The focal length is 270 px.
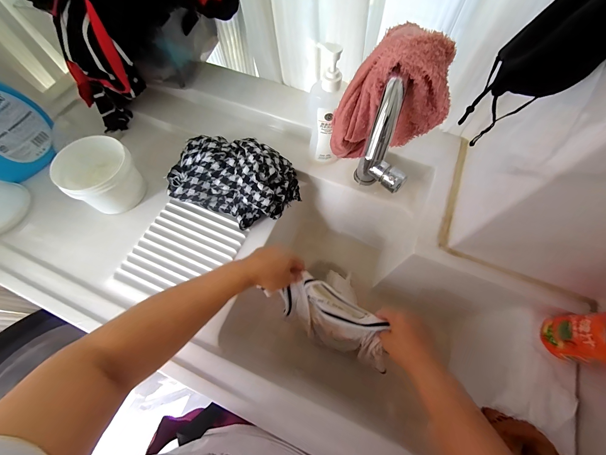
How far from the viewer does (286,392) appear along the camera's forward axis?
1.633 ft

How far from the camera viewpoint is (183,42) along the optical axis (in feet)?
1.826

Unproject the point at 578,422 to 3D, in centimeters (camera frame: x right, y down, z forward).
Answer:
(38.3, 27.1, 37.7)

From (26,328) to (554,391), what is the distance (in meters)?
1.201

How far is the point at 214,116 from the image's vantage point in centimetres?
65.7

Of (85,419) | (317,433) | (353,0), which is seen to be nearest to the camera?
(85,419)

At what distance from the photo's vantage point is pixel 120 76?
1.550ft

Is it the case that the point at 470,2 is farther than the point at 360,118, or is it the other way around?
the point at 470,2

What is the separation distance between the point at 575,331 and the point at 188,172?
0.648 meters

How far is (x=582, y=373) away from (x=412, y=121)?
44.8 cm

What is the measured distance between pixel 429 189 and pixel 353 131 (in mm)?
264

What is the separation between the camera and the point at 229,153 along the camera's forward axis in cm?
50.1

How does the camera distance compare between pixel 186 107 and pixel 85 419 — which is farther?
pixel 186 107

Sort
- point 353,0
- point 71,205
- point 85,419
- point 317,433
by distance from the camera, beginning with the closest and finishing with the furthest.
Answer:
point 85,419 → point 353,0 → point 317,433 → point 71,205

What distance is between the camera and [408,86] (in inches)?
10.51

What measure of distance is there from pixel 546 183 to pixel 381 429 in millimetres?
455

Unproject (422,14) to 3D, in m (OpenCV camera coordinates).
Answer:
(0.204, -0.366, 0.461)

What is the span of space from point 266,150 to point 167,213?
0.785 feet

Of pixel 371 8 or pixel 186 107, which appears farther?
pixel 186 107

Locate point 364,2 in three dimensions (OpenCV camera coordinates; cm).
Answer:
(9.6, -34.8, 41.5)

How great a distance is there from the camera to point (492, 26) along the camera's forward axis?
38.9 centimetres

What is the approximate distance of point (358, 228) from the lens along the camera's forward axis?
62.8cm

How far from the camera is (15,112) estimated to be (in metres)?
0.519
